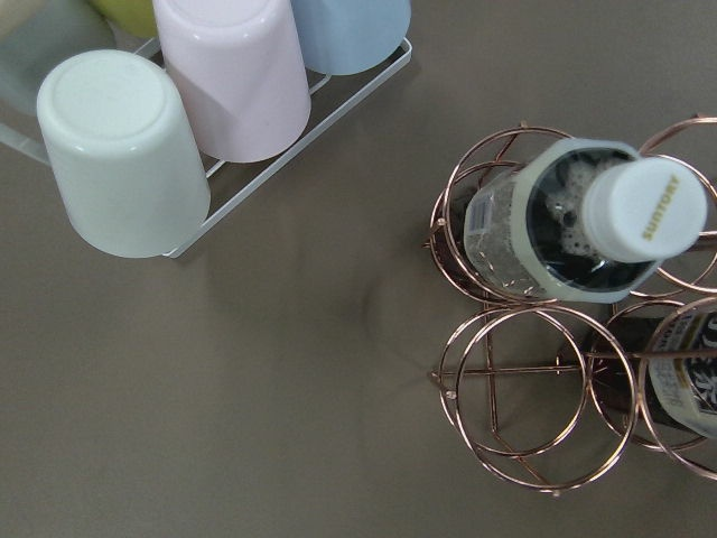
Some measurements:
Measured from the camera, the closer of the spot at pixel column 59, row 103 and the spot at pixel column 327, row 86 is the spot at pixel column 59, row 103.
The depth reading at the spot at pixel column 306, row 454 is 36 cm.
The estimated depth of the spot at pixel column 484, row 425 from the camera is 35 cm.
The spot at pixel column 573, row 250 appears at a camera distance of 19 cm.
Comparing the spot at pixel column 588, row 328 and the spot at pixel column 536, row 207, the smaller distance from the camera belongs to the spot at pixel column 536, row 207.
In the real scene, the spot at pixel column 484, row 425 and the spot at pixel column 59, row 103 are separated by 31 cm, point to point.
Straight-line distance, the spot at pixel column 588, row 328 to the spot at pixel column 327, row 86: 25 cm.
